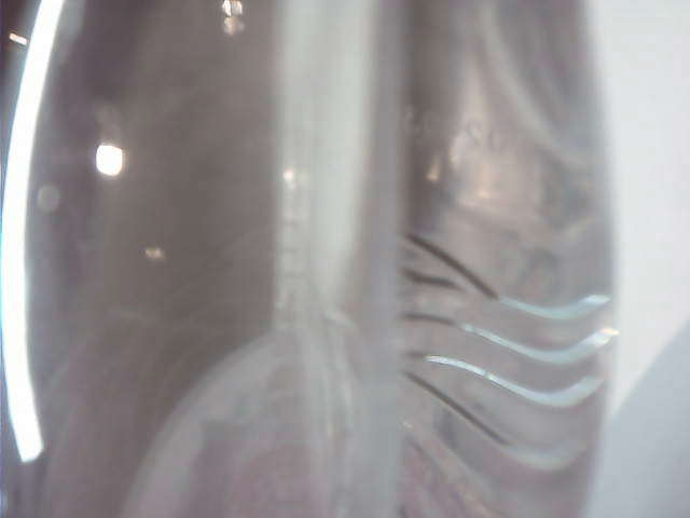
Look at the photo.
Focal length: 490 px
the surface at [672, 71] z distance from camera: 6 inches.
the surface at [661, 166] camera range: 6 inches.
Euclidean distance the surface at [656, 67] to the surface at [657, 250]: 2 inches.
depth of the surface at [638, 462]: 6 inches.
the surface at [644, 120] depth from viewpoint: 6 inches.
